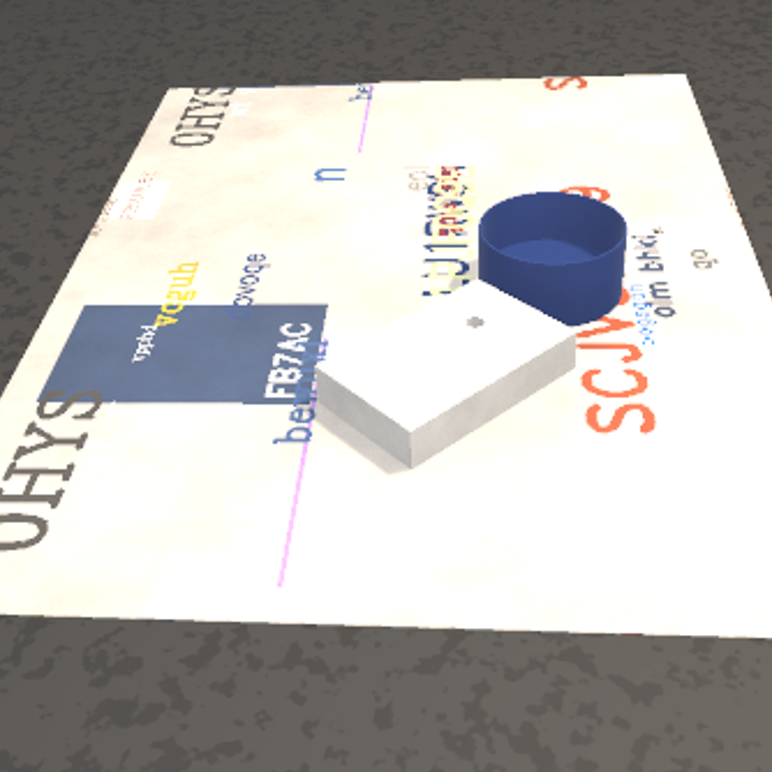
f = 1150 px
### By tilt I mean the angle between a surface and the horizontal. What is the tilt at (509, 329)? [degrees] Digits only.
0

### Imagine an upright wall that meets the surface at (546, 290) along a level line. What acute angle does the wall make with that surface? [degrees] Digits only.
0

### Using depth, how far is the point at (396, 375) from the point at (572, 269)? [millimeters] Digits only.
96

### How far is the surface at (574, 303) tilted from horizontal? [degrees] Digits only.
90

